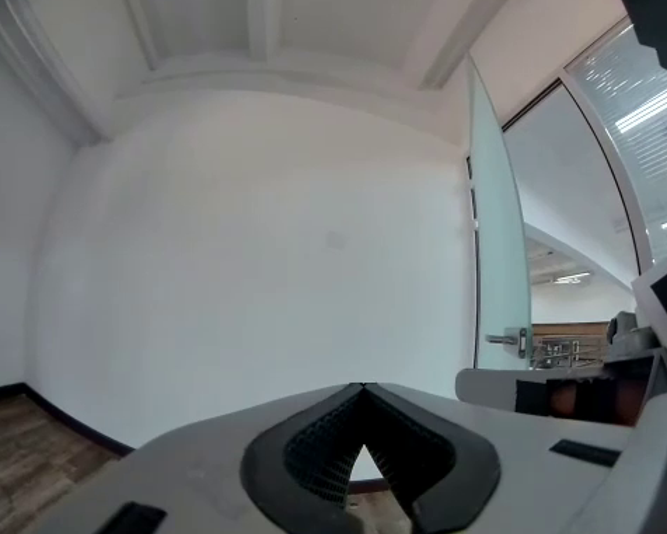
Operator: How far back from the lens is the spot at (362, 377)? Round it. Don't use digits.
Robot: one hundred two centimetres
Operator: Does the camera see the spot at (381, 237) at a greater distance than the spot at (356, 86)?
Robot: no
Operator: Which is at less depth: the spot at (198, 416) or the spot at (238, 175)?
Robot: the spot at (198, 416)
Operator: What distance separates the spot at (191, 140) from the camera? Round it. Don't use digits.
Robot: one hundred fifteen centimetres
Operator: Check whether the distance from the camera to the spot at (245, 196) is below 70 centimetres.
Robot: no
